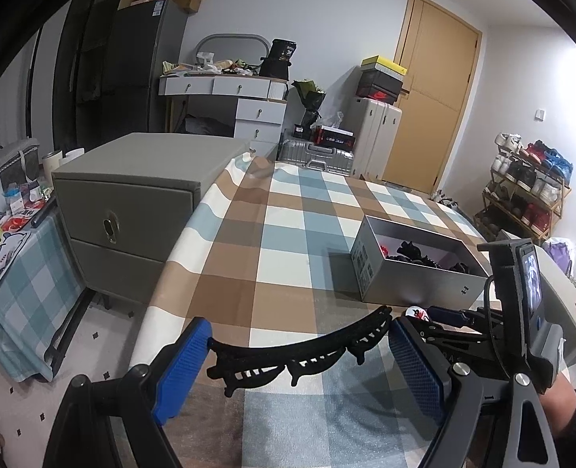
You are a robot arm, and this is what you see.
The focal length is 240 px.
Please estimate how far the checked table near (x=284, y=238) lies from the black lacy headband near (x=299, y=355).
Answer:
10.0 inches
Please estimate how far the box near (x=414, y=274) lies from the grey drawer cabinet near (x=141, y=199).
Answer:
16.9 inches
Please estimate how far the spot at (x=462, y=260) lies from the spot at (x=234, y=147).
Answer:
21.1 inches
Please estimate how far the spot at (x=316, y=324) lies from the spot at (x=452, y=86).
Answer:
106.9 inches
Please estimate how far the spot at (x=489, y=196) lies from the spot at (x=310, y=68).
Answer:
69.9 inches
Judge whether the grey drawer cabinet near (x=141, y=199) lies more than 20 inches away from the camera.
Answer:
No
